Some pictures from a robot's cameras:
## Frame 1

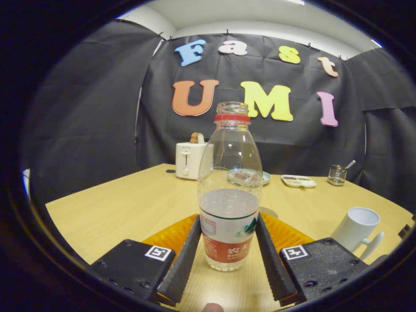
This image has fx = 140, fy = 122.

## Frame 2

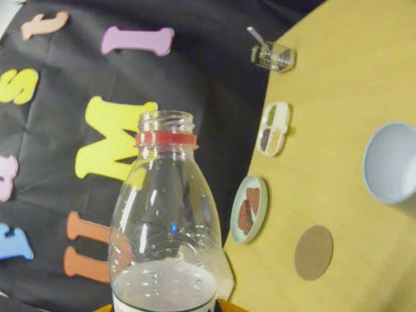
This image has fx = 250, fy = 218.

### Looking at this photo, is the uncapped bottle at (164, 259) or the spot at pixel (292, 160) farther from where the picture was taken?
spot at pixel (292, 160)

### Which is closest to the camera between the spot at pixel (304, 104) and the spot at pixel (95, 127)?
spot at pixel (304, 104)

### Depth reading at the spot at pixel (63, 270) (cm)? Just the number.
84.3

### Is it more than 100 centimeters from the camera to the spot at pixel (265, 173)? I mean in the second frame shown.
no

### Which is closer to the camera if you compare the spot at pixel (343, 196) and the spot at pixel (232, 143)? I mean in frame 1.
spot at pixel (232, 143)

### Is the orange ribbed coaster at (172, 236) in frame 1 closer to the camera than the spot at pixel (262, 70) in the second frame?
yes

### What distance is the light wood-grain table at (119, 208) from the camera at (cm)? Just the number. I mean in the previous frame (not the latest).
29.5

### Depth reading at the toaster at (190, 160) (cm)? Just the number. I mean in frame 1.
56.5

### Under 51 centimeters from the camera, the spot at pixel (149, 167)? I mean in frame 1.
no

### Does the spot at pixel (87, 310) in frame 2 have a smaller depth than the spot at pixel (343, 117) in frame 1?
no

